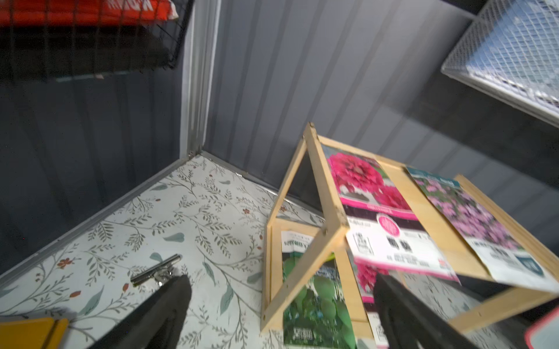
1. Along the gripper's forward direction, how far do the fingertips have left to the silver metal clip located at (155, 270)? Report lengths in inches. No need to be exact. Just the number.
5
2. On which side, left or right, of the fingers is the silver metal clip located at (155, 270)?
left
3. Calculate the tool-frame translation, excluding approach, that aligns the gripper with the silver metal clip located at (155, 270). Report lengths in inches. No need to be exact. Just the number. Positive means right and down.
[-7, 6]
